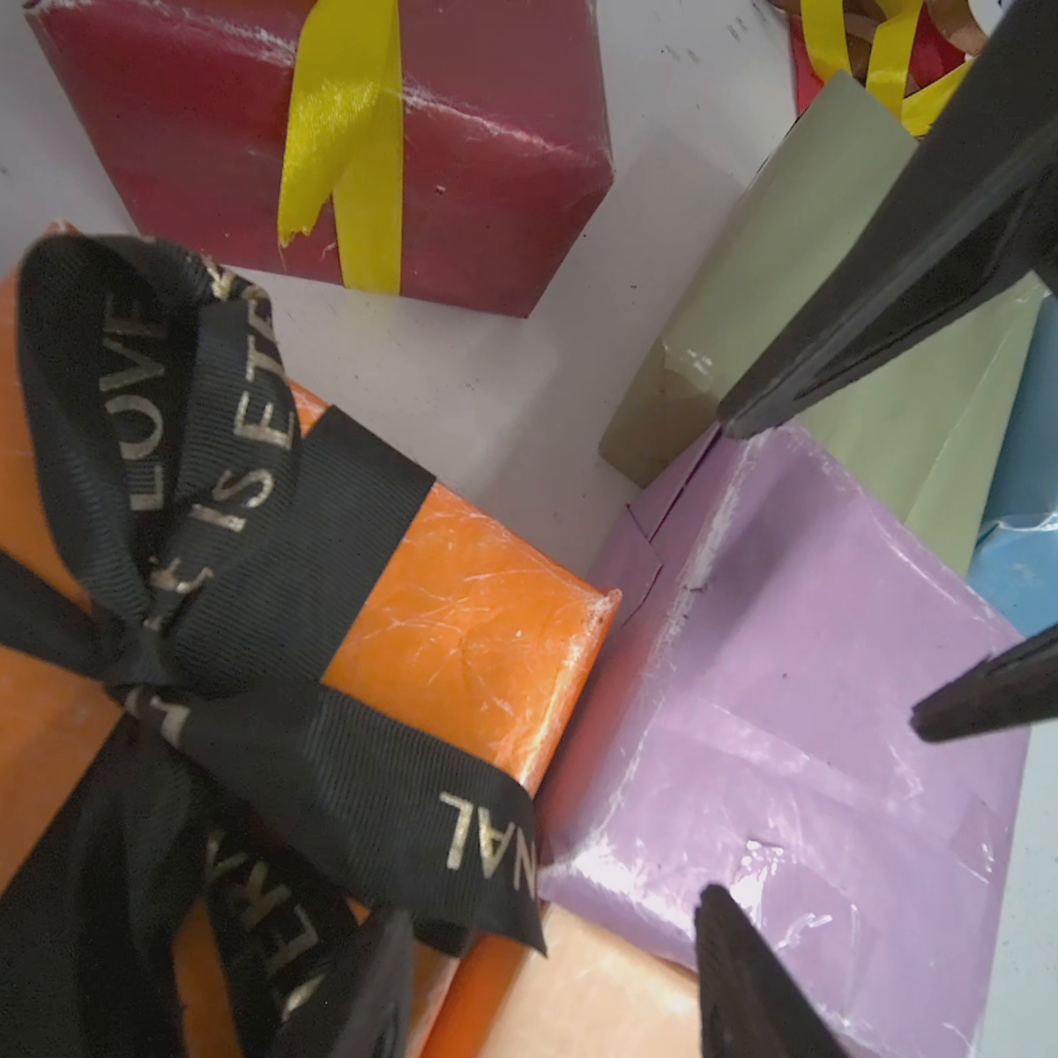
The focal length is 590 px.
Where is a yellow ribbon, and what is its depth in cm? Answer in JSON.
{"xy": [343, 160], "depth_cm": 15.7}
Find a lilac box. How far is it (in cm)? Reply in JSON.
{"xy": [742, 765], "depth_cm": 14.9}
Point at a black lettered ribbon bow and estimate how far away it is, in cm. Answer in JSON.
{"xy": [231, 526], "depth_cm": 10.7}
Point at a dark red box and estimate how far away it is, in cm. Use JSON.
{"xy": [172, 71], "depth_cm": 14.0}
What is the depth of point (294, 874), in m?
0.105
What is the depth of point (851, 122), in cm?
23.8
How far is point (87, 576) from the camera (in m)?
0.097
